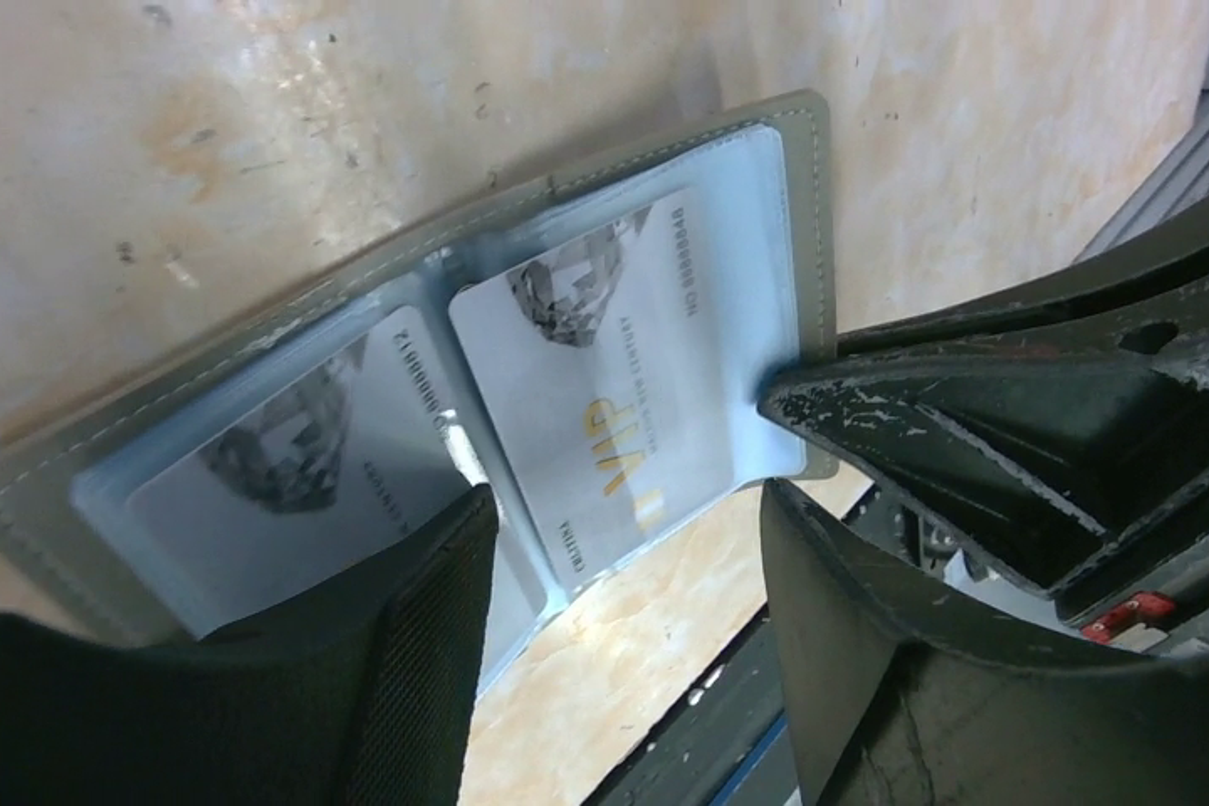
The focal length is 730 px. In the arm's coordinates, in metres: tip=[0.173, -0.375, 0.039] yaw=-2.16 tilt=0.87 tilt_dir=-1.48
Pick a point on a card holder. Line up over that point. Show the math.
Card holder: at (52, 491)
Spot straight below the gripper: (587, 474)
Gap right in the picture ≈ -0.089 m
Gap up in the picture ≈ 0.023 m (measured in the arm's xy plane; from this camera angle, the point appears below the landing spot)
Picture right, in the arm's axes = (cos(yaw), sin(yaw)) = (cos(-2.16), sin(-2.16)) = (-0.556, -0.831)
Picture up, in the arm's axes = (-sin(yaw), cos(yaw)) = (0.831, -0.556)
Move = gap right * picture right + gap up * picture up = -0.089 * (-0.556, -0.831) + 0.023 * (0.831, -0.556) = (0.069, 0.061) m
Goal = tip + move = (0.173, -0.375) + (0.069, 0.061) = (0.242, -0.314) m
Length of the move = sqrt(0.069^2 + 0.061^2) = 0.092 m
Lined up before moving (within 0.02 m)? 0.092 >= 0.02, so no
